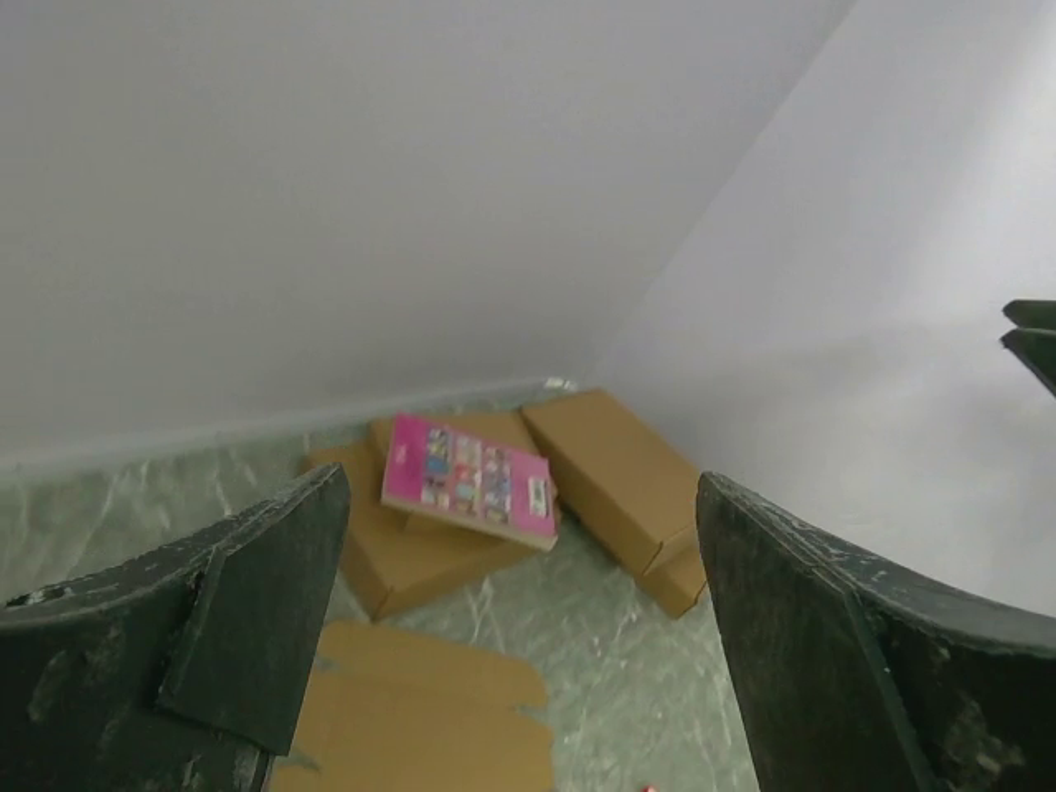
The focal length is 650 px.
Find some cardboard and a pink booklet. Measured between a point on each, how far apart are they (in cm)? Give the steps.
Cardboard: pixel (401, 716), depth ≈ 60.7 cm
Pink booklet: pixel (446, 474), depth ≈ 71.3 cm
Offset across the image ≈ 22.0 cm
Depth offset = 71.3 - 60.7 = 10.6 cm
Distance = √(offset across the image² + depth offset²) = √(22.0² + 10.6²) = 24.4 cm
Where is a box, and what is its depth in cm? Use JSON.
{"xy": [629, 485], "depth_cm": 82.2}
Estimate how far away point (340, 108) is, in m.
0.523
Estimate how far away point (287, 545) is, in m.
0.114
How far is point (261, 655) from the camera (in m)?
0.105
